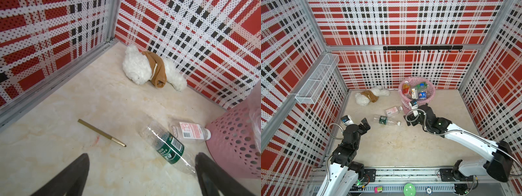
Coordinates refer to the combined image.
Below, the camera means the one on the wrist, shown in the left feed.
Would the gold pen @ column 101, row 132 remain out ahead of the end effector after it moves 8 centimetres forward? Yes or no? Yes.
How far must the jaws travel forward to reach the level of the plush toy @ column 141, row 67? 0.328 metres.
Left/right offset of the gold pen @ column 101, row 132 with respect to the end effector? Left by 0.109 metres.
